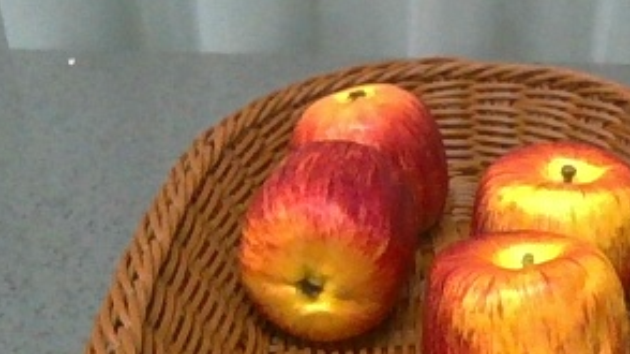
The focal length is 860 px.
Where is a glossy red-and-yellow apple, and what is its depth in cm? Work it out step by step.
Location: (382, 116)
Endpoints: (322, 98), (447, 181)
Span in pixels = √((447 - 322)² + (181 - 98)²) = 150 px
Real span ≈ 6.7 cm
Distance from the camera = focal length × real span / span in pixels = 860 × 6.7 / 150 = 38.4 cm
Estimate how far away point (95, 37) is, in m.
0.678
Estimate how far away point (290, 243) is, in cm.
30.2
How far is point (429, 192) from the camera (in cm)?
37.7
